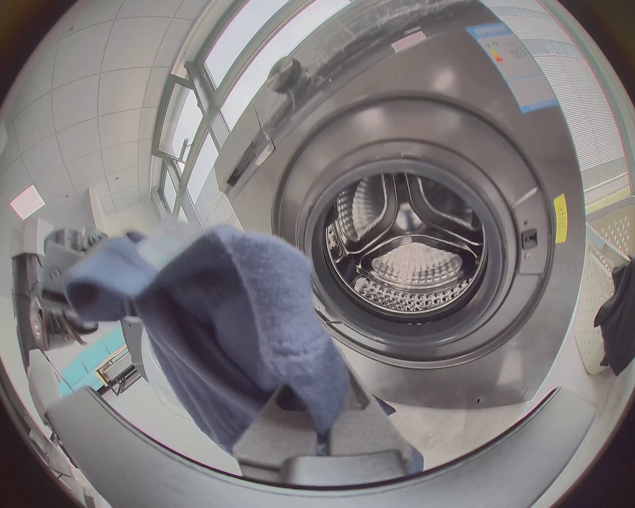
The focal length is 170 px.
### whats closer to the camera the steel drum at (406, 245) or the point at (299, 222)
the point at (299, 222)

### When you look at this picture and think about how far things are from the camera, which would you say is nearer, the point at (459, 223) or the point at (301, 203)?
the point at (301, 203)

### The point at (383, 354) or the point at (449, 260), farther from camera?
the point at (449, 260)

